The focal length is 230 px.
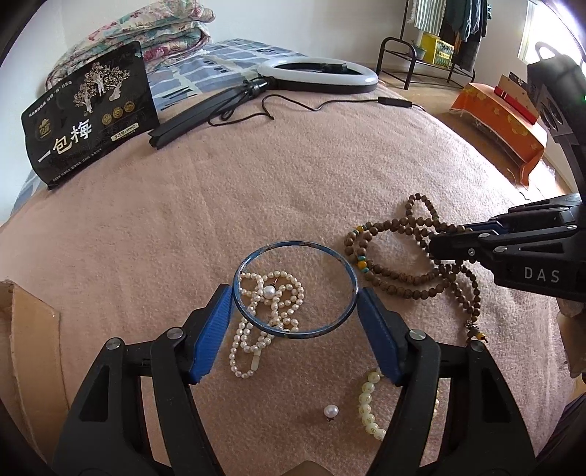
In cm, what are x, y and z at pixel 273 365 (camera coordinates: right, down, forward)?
(-1.2, 8.0, 11.7)

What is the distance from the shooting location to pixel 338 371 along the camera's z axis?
0.376 ft

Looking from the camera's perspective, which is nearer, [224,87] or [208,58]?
[224,87]

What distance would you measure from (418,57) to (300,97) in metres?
1.75

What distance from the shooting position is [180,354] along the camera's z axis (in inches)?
2.53

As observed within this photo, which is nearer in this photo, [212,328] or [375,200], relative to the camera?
[212,328]

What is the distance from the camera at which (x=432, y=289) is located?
5.42 inches

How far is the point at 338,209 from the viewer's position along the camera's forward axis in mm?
184

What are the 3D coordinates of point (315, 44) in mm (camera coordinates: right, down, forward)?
(164, -1385, 1252)

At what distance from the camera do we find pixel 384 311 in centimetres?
9.0

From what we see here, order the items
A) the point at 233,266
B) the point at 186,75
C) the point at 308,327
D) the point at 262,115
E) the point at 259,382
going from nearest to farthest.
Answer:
the point at 259,382
the point at 308,327
the point at 233,266
the point at 262,115
the point at 186,75

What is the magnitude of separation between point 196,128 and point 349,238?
247 mm

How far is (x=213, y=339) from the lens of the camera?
0.08 metres

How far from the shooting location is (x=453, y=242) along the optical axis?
4.89 inches

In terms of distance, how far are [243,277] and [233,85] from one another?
16.47 inches

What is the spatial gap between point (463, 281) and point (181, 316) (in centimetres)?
21.8

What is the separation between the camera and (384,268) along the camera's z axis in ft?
0.50

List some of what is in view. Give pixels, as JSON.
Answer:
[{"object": "pearl strand", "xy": [267, 297]}, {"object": "blue bangle", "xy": [344, 264]}]
